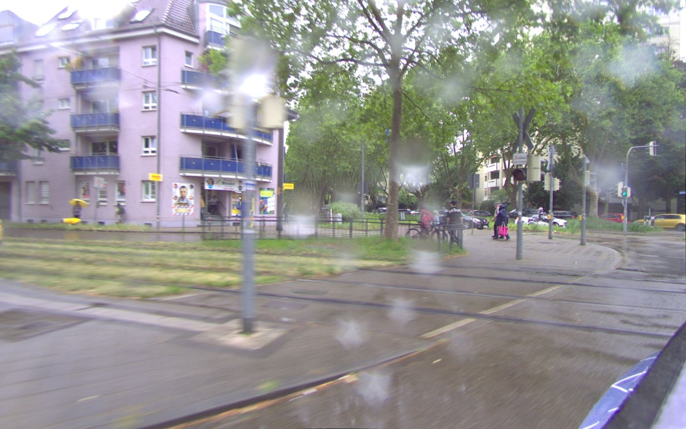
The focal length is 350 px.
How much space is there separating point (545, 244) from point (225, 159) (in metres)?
19.3

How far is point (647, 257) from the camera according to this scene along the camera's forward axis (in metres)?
10.9

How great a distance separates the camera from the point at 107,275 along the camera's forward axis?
6825mm

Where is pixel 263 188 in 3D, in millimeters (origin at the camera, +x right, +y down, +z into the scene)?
(-5768, -1628, 27287)

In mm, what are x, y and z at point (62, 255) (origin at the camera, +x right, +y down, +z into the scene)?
(-7925, 1253, 10194)

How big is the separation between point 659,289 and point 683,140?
43.8 metres

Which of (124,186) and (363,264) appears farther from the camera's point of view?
(124,186)

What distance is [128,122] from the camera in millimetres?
23031

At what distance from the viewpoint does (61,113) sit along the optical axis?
80.5 ft

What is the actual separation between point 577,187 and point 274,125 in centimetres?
4944

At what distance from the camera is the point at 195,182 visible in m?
23.7

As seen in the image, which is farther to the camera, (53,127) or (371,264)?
(53,127)

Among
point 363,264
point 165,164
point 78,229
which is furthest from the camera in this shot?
point 165,164

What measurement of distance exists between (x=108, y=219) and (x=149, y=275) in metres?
19.6

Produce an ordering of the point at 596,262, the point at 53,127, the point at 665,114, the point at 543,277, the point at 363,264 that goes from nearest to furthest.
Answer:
the point at 543,277
the point at 363,264
the point at 596,262
the point at 53,127
the point at 665,114

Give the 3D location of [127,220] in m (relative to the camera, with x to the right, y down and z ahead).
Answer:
(-13.70, 0.61, 23.05)

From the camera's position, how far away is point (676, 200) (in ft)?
166

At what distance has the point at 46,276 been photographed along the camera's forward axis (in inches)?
276

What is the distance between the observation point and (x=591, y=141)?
109 ft

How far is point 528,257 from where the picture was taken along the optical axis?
10846 mm

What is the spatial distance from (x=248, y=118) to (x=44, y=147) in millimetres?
24962

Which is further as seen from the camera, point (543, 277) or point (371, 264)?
point (371, 264)

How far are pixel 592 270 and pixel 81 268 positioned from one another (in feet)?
40.3
